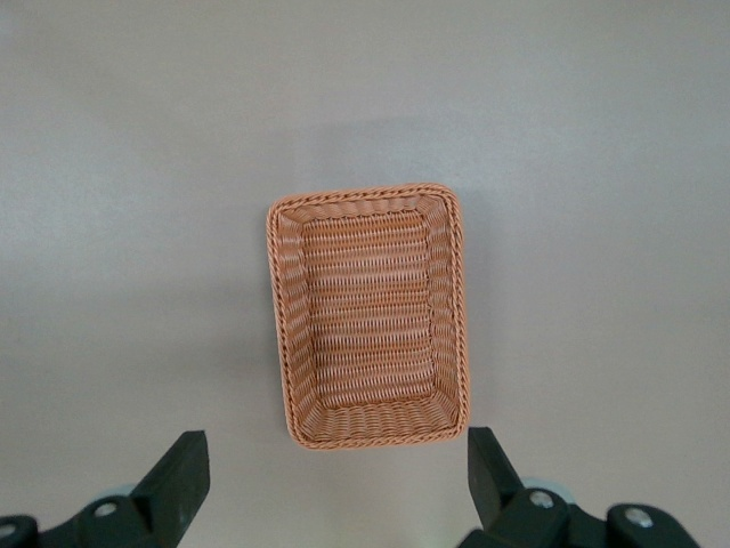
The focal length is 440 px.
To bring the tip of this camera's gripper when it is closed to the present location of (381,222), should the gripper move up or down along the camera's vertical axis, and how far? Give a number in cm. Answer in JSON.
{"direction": "up", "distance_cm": 13.3}

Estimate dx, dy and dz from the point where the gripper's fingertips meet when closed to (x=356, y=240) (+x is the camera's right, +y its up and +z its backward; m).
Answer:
(-0.005, 0.108, -0.441)

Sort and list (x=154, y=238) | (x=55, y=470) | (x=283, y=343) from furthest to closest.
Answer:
(x=55, y=470) > (x=154, y=238) > (x=283, y=343)

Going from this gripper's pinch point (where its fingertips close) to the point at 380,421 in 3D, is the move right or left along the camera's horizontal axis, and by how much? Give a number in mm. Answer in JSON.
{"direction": "right", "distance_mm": 28}

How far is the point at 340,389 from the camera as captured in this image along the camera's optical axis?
2.089ft

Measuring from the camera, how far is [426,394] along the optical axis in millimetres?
635

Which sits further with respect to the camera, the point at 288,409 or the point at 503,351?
the point at 503,351

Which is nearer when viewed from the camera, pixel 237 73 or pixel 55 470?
pixel 237 73

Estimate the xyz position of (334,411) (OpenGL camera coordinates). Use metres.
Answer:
(-0.048, -0.196, -0.637)

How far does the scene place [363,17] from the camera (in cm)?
56.9

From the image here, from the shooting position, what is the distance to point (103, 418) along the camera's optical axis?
0.65 meters

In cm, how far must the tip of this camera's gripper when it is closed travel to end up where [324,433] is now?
46.9

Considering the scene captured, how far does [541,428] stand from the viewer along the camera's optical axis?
0.64 meters

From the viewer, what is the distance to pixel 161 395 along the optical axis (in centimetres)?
64.0

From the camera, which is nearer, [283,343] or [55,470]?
[283,343]

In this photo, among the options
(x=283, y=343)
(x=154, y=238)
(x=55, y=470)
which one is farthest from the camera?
(x=55, y=470)

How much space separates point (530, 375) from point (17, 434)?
0.76 meters

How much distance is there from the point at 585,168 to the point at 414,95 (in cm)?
25.0

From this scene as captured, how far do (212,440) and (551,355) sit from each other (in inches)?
19.93

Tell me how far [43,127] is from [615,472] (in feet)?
3.10

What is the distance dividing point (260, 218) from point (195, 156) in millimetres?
120

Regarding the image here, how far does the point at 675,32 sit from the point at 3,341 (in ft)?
3.32

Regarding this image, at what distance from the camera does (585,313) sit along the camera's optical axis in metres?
0.62

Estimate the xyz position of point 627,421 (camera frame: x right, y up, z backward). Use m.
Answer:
(0.378, -0.212, -0.636)

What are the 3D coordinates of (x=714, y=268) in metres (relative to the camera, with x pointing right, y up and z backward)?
(0.479, 0.010, -0.604)

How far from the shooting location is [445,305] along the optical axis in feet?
1.91

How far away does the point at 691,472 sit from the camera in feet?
2.11
